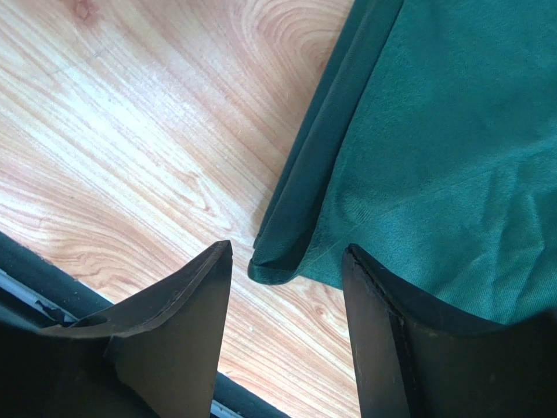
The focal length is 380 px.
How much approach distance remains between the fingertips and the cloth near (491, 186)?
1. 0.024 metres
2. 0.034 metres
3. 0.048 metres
3
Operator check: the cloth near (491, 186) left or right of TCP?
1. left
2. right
2
